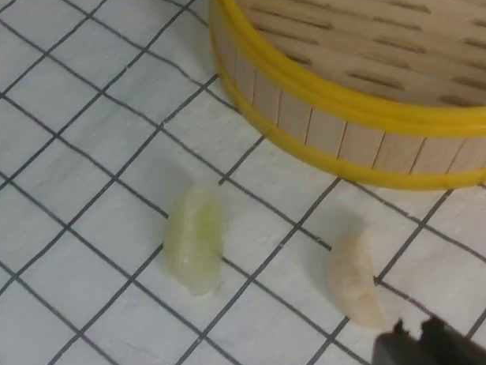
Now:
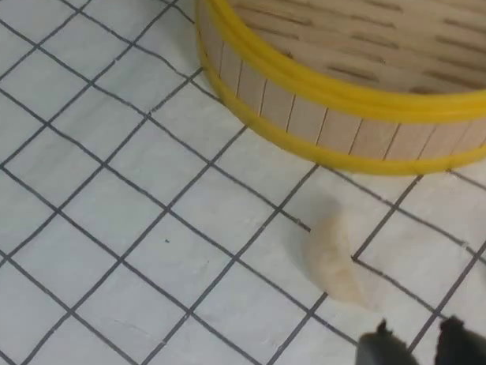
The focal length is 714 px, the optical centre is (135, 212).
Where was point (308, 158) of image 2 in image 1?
[330, 171]
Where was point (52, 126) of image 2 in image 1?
[62, 137]
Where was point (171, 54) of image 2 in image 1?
[185, 60]
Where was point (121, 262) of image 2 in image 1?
[132, 282]
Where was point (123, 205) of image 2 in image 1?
[134, 221]
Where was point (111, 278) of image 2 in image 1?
[122, 298]
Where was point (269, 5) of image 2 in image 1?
[288, 9]
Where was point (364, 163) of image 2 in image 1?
[388, 177]
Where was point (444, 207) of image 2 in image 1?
[474, 223]
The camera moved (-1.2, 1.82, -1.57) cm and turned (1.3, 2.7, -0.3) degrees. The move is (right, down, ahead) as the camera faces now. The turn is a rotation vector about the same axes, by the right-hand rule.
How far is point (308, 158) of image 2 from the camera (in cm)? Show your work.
Same point in image 1: (330, 171)
Lens distortion: small
Without the rotation = (330, 171) rotated by (-1.3, -2.7, 0.3) degrees = (294, 189)
Disparity in y = 189 - 158 = 31 px
Pixels from centre = 189 - 212 = -23 px
Depth = (focal length · move down - pixels from centre · move ahead) / disparity = (714 · 1.82 - (-23) · (-1.57)) / 31 = (1299.48 - 36.11) / 31 = 1263.37 / 31 = 40.8 cm
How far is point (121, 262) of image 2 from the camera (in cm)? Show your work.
Same point in image 1: (132, 282)
Lens distortion: small
Without the rotation = (132, 282) rotated by (-1.3, -2.7, 0.3) degrees = (98, 298)
Disparity in y = 298 - 262 = 36 px
Pixels from centre = 298 - 212 = 86 px
Depth = (focal length · move down - pixels from centre · move ahead) / disparity = (714 · 1.82 - 86 · (-1.57)) / 36 = (1299.48 - (-135.02)) / 36 = 1434.5 / 36 = 39.8 cm
